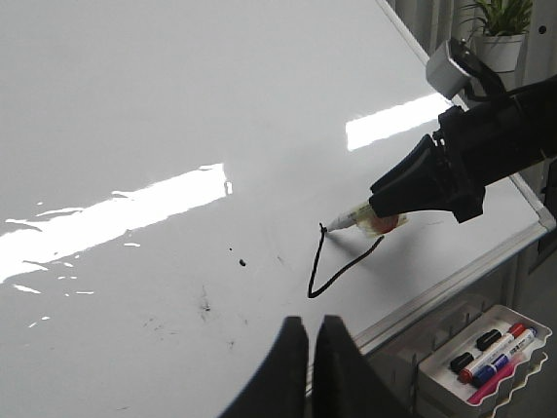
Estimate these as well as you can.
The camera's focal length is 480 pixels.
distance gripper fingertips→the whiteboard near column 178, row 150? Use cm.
Something like 36.1 cm.
